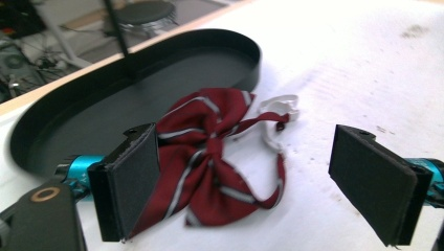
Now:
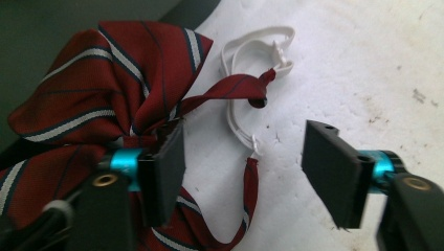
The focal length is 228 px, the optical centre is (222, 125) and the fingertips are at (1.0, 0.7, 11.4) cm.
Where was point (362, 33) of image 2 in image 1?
[339, 101]
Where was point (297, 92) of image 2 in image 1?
[304, 128]
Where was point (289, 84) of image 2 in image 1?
[299, 124]
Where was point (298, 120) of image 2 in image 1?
[307, 142]
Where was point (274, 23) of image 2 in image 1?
[287, 94]
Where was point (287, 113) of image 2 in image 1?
[299, 138]
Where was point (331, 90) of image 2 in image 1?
[325, 127]
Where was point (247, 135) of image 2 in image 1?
[276, 142]
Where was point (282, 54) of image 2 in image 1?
[292, 106]
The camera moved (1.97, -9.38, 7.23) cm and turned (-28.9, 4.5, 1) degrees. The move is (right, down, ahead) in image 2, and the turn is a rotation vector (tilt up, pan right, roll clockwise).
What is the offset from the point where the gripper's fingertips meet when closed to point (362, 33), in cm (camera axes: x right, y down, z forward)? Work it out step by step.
Match in image 1: (339, 101)
Lens distortion: small
Corrected for the turn = (339, 101) rotated by (28.9, -4.5, -1) degrees = (337, -33)
Shift in y = -33 - 33 = -66 px
Pixels from centre = -33 - 125 = -158 px
Depth = (focal length · move down - pixels from centre · move ahead) / shift = (228 · (-9.38) - (-158) · 7.23) / (-66) = (-2138.64 - (-1142.34)) / (-66) = -996.3 / (-66) = 15.1 cm
Right of the camera ≈ 9.4 cm
Down from the camera ≈ -6.2 cm
From the fingertips = (right, down, depth) - fingertips = (9.4, -6.2, 15.1) - (1.0, 0.7, 11.4) = (8.4, -6.9, 3.7) cm
Between the fingers? no
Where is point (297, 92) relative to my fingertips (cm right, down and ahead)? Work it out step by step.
Match in image 1: (304, 128)
Lens distortion: small
Corrected for the turn = (304, 128) rotated by (28.9, -4.5, -1) degrees = (292, 3)
Shift in y = 3 - 92 = -89 px
Pixels from centre = 3 - 125 = -122 px
Depth = (focal length · move down - pixels from centre · move ahead) / shift = (228 · (-9.38) - (-122) · 7.23) / (-89) = (-2138.64 - (-882.06)) / (-89) = -1256.58 / (-89) = 14.1 cm
Right of the camera = (x - centre x) · depth / focal length = (297 - 222) · 14.1 / 228 = 4.6 cm
Down from the camera = (y - centre y) · depth / focal length = (92 - 125) · 14.1 / 228 = -2.0 cm
From the fingertips = (right, down, depth) - fingertips = (4.6, -2.0, 14.1) - (1.0, 0.7, 11.4) = (3.6, -2.7, 2.7) cm
Between the fingers? no
